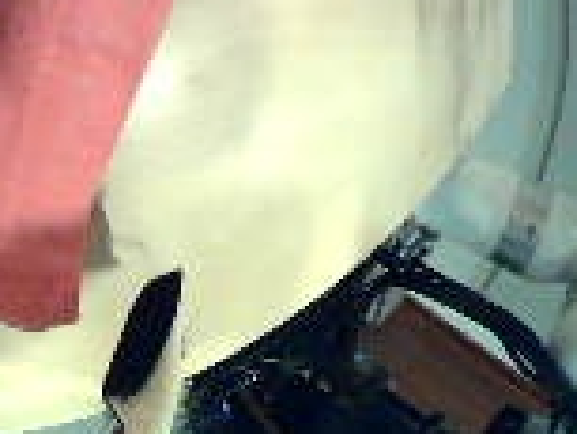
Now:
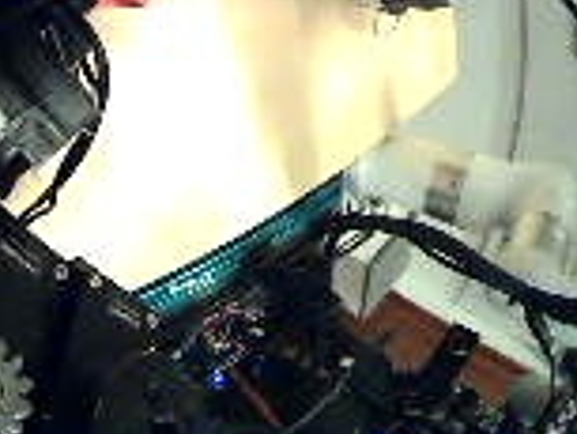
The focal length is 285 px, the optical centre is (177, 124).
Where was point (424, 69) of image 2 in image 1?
[491, 73]
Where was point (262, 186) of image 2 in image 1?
[317, 270]
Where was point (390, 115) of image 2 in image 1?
[463, 134]
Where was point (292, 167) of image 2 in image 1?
[360, 234]
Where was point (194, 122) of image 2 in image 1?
[218, 206]
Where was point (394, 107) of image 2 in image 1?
[467, 124]
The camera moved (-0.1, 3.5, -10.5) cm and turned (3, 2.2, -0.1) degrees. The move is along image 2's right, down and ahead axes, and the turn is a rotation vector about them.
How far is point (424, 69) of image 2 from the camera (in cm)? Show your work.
Same point in image 1: (491, 73)
Lens distortion: too large to triangulate
Estimated depth ≈ 35.6 cm
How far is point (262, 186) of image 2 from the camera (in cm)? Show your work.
Same point in image 1: (317, 270)
Lens distortion: too large to triangulate
Estimated depth ≈ 24.4 cm
